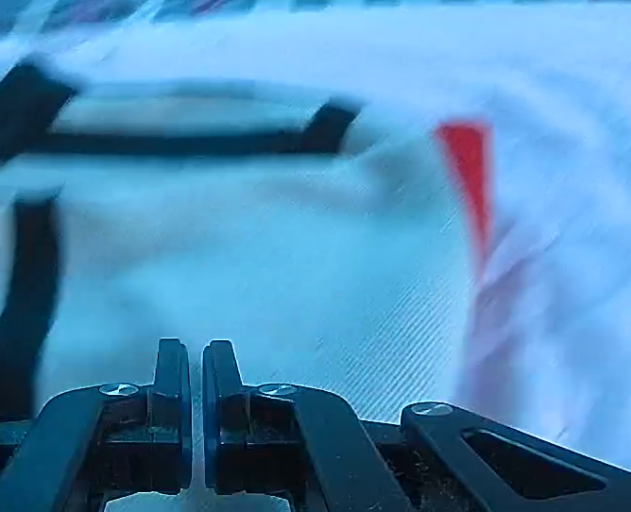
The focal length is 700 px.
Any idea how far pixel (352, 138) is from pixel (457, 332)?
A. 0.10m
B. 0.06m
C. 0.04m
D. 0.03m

A

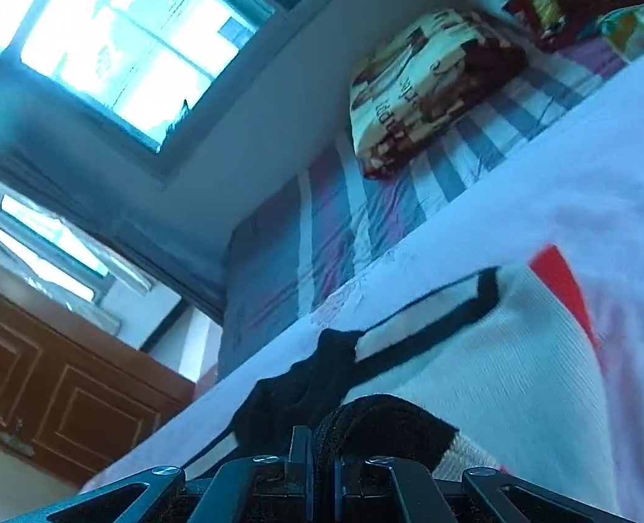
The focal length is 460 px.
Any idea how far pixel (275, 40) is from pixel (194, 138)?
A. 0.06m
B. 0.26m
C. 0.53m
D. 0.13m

C

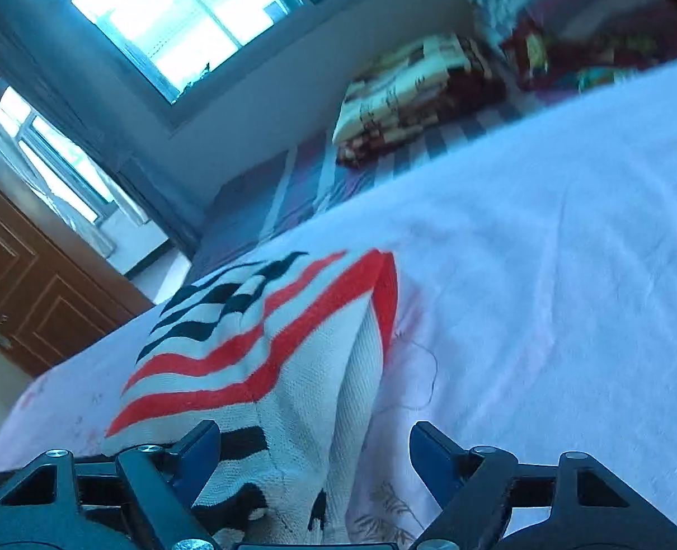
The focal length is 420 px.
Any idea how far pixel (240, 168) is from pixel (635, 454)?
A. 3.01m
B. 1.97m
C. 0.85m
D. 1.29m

B

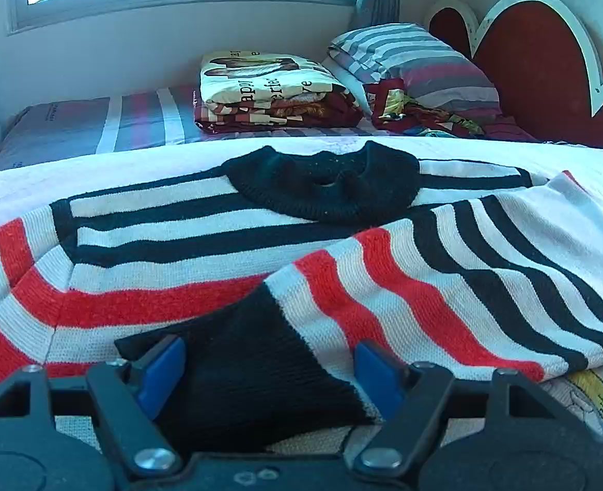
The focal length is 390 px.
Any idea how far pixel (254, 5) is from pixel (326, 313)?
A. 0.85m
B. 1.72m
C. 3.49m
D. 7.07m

B

